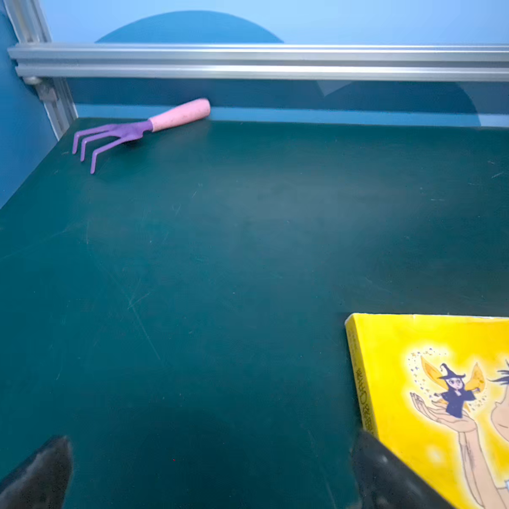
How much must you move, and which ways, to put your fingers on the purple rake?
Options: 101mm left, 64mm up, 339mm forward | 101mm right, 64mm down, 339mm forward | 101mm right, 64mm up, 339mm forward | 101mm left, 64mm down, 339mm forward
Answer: 101mm left, 64mm up, 339mm forward
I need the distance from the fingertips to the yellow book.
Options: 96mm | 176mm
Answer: 176mm
